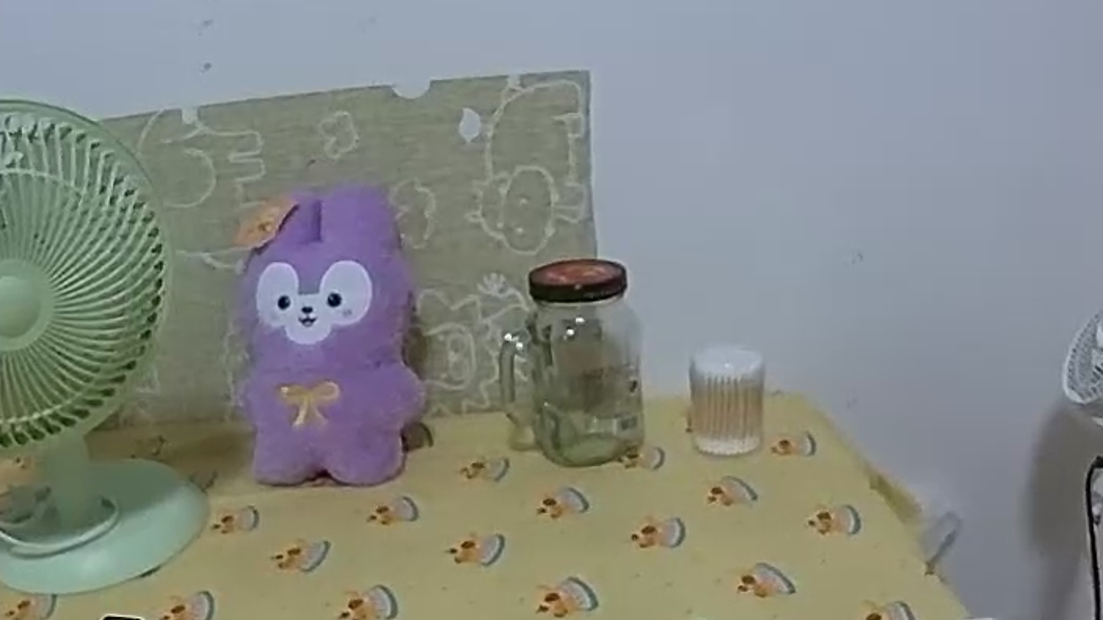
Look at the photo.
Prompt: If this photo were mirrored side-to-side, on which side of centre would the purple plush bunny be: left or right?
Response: Right.

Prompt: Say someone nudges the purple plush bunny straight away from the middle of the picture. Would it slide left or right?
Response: Left.

